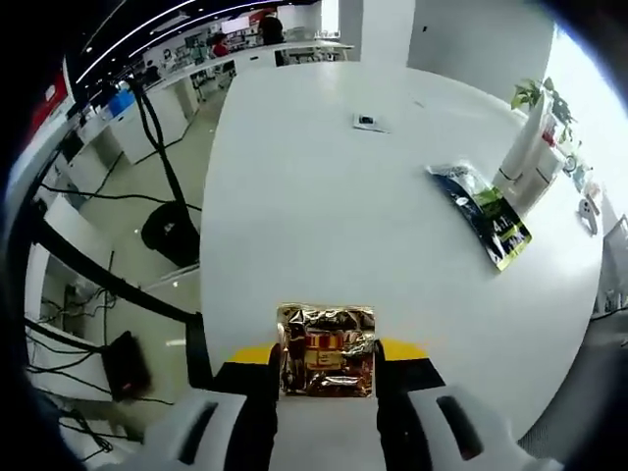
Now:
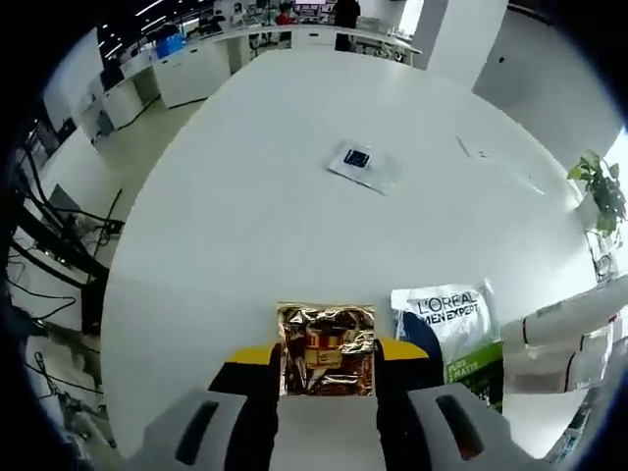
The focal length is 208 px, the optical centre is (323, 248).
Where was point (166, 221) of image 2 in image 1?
[256, 172]
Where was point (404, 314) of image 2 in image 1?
[436, 175]
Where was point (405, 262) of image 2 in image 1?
[421, 157]
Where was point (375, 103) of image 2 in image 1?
[353, 91]
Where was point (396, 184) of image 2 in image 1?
[395, 128]
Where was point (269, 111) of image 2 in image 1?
[288, 107]
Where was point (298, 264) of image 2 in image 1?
[370, 166]
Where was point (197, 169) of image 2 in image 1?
[261, 143]
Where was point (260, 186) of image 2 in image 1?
[320, 140]
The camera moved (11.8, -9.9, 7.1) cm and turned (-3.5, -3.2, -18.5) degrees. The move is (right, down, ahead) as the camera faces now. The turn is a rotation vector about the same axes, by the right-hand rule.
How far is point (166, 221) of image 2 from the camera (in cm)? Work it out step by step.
Match in image 1: (256, 172)
Lens distortion: too large to triangulate
Depth ≈ 15.6 cm
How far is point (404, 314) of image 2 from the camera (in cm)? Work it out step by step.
Match in image 1: (436, 175)
Lens distortion: too large to triangulate
Depth ≈ 13.5 cm
